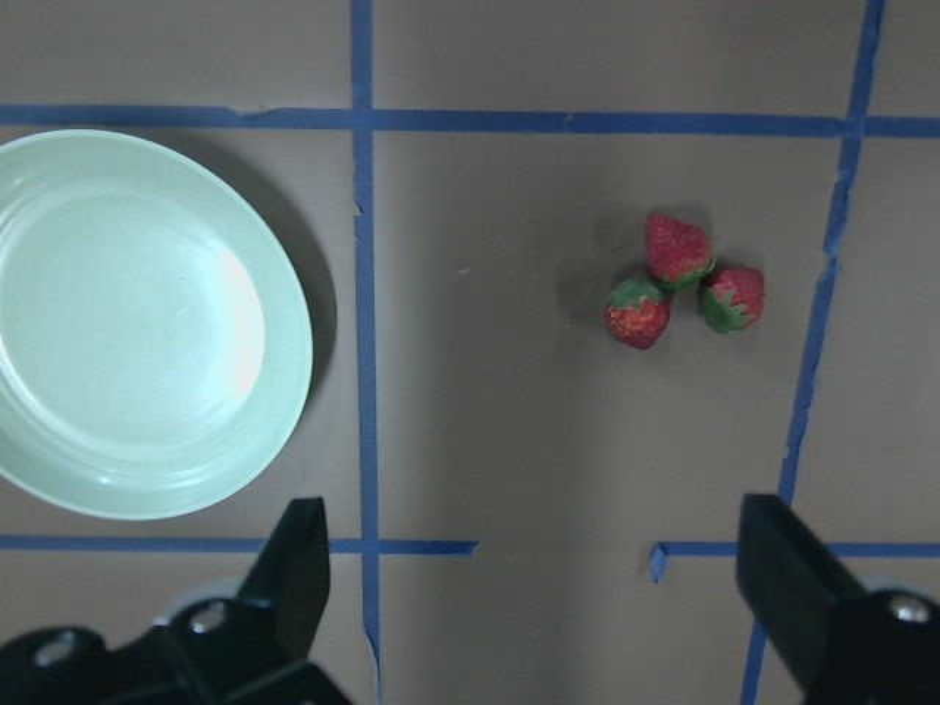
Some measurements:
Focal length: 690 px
From the image, the width of the strawberry located at (680, 260) is estimated at twenty-nine millimetres.
The camera's distance to the pale green plate located at (157, 338) comes out to three hundred fifty-nine millimetres.
